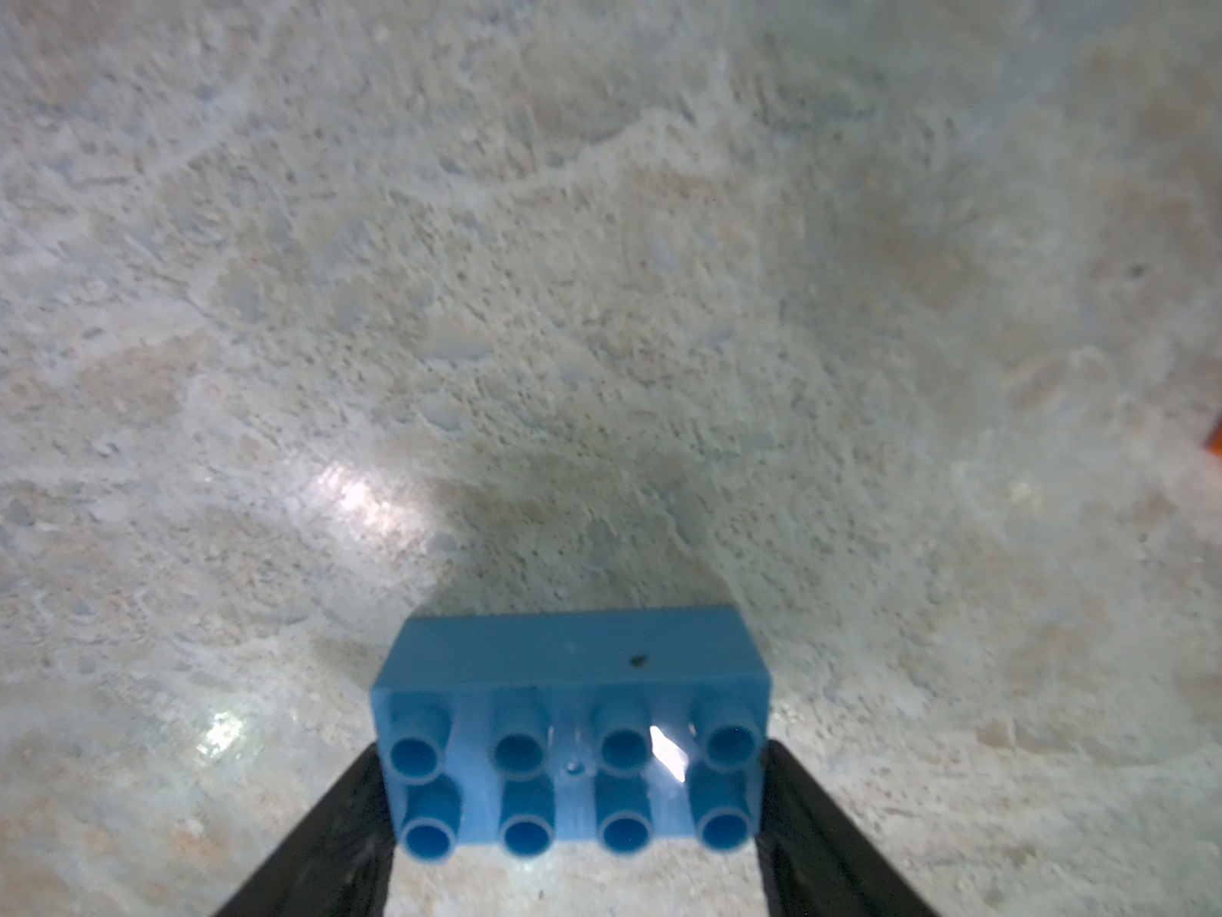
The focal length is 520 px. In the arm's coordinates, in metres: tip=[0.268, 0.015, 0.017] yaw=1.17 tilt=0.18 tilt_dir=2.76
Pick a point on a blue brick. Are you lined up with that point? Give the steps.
Blue brick: pixel (571, 738)
Spot straight below the gripper: (574, 760)
Error right in the picture ~ 0.000 m
Error up in the picture ~ 0.014 m
Picture right, in the arm's axes = (cos(yaw), sin(yaw)) = (cos(1.17), sin(1.17)) = (0.390, 0.921)
Picture up, in the arm's axes = (-sin(yaw), cos(yaw)) = (-0.921, 0.390)
Move = error right * picture right + error up * picture up = 0.000 * (0.390, 0.921) + 0.014 * (-0.921, 0.390) = (-0.013, 0.005) m
New position = tip + move = (0.268, 0.015) + (-0.013, 0.005) = (0.255, 0.020) m
Length of the move = sqrt((-0.013)**2 + 0.005**2) = 0.014 m
Lined up (within 0.02 m)? 0.014 < 0.02, so yes
